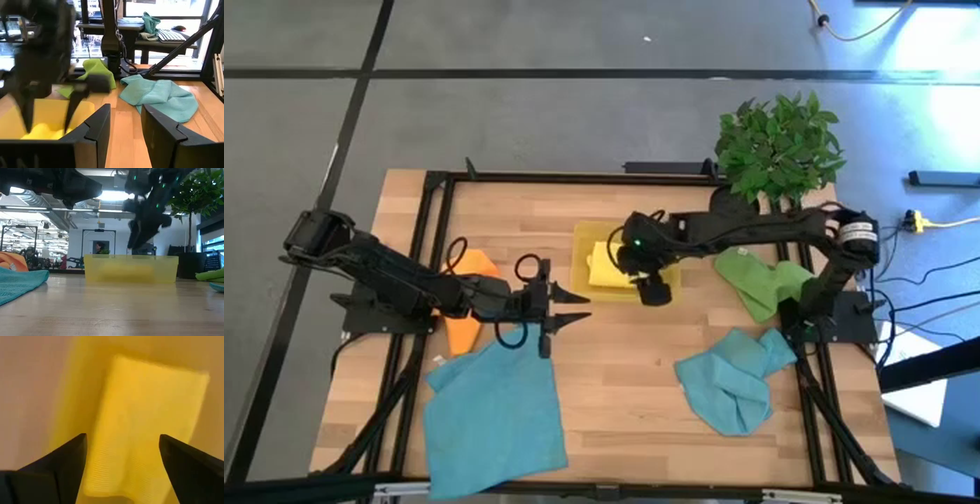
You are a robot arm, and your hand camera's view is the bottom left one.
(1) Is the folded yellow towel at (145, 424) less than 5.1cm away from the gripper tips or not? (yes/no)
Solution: no
